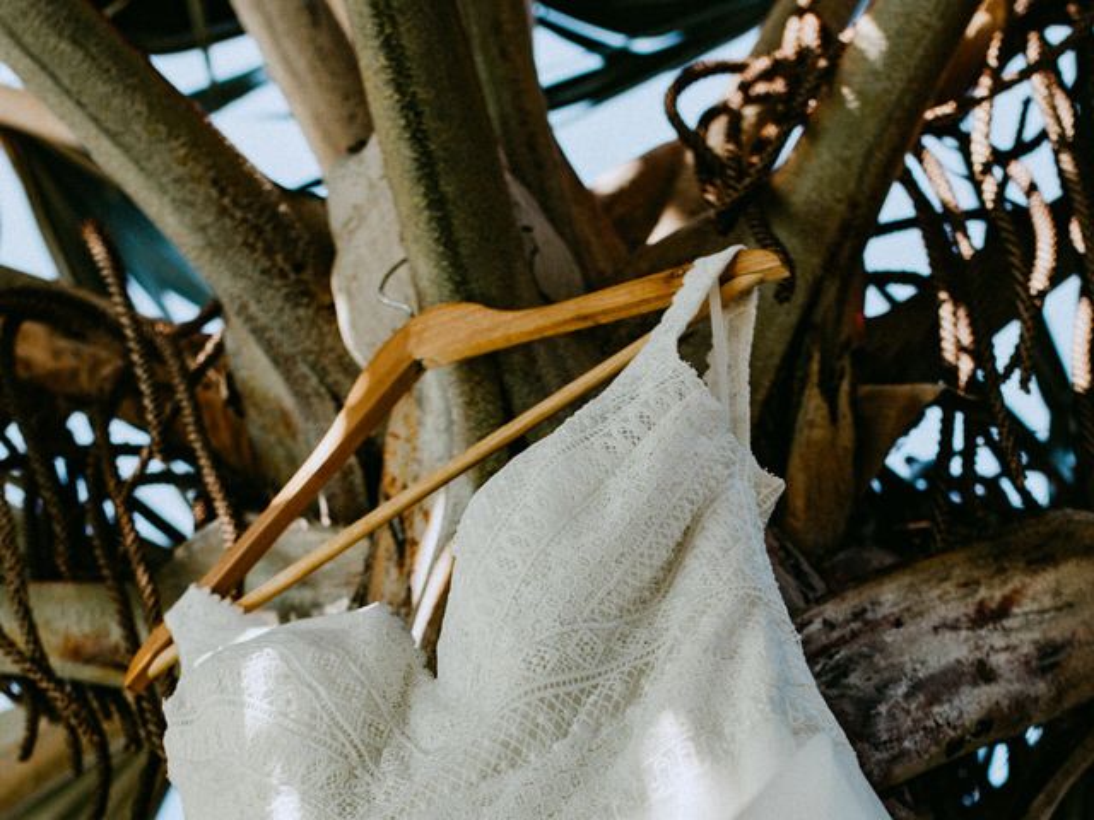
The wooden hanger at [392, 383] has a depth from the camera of 1.2 metres.
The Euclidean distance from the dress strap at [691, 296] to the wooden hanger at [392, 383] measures 0.2 metres.
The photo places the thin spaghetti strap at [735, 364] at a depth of 1.1 metres.
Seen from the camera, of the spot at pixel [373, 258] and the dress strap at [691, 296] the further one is the spot at pixel [373, 258].
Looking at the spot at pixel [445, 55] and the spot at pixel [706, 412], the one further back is the spot at pixel [445, 55].
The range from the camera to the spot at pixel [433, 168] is 1.3 metres.
